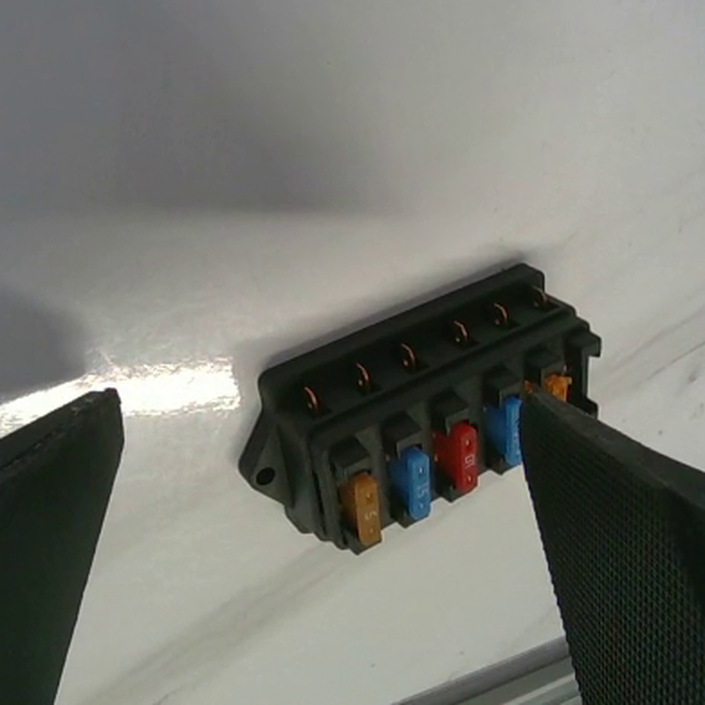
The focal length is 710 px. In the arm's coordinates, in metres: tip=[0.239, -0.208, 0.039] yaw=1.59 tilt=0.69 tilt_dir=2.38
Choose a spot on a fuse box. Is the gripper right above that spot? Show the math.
Fuse box: at (428, 410)
Spot straight below the gripper: (225, 338)
Error right in the picture ~ 0.042 m
Error up in the picture ~ -0.019 m
Picture right, in the arm's axes = (cos(yaw), sin(yaw)) = (cos(1.59), sin(1.59)) = (-0.019, 1.000)
Picture up, in the arm's axes = (-sin(yaw), cos(yaw)) = (-1.000, -0.019)
Move = error right * picture right + error up * picture up = 0.042 * (-0.019, 1.000) + (-0.019) * (-1.000, -0.019) = (0.018, 0.042) m
Goal = tip + move = (0.239, -0.208) + (0.018, 0.042) = (0.257, -0.166) m
Length of the move = sqrt(0.018**2 + 0.042**2) = 0.046 m
Lined up (within 0.02 m)? 0.046 >= 0.02, so no
